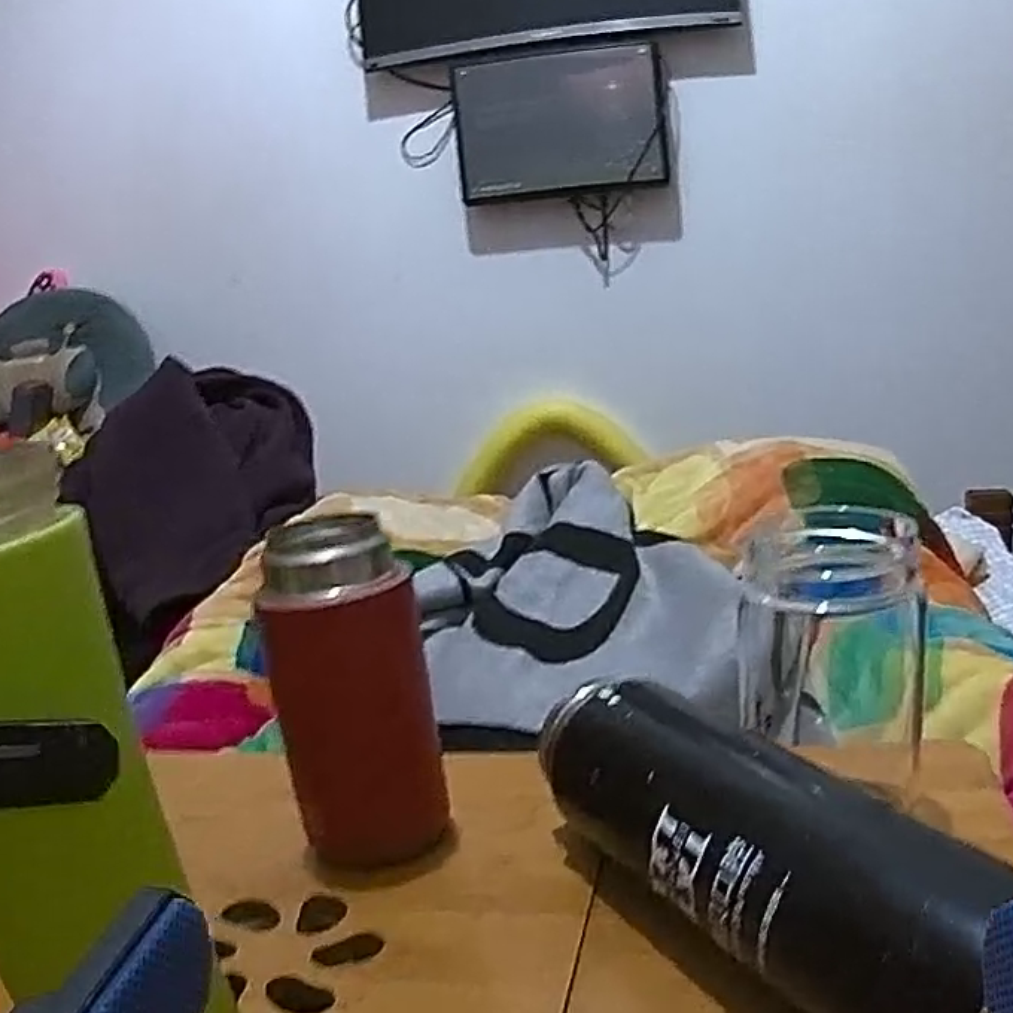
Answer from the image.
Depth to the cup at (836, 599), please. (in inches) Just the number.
11.7
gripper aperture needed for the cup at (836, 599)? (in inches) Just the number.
2.6
